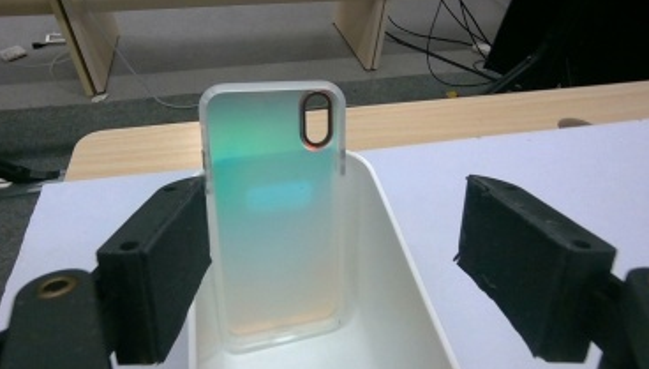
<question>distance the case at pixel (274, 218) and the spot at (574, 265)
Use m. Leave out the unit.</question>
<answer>0.170</answer>
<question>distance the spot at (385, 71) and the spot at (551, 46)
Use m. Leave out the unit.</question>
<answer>0.676</answer>
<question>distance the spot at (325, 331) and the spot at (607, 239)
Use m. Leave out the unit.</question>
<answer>0.242</answer>
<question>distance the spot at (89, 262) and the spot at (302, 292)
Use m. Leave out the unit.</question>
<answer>0.150</answer>
